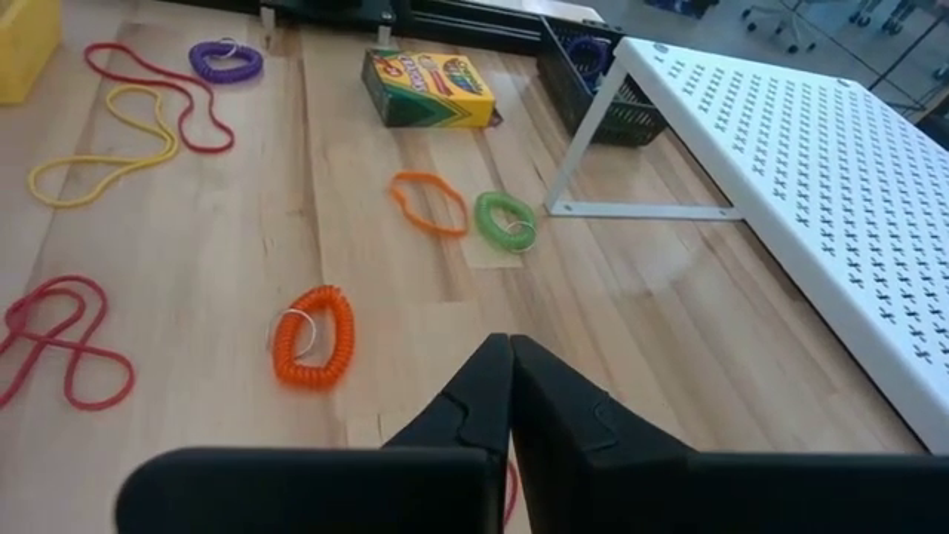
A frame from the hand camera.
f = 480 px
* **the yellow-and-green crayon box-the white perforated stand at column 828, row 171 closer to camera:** white perforated stand
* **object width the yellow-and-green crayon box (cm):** 10.2
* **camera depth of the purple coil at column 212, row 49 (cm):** 38.3
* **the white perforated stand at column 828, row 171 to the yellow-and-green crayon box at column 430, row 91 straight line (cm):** 27.9
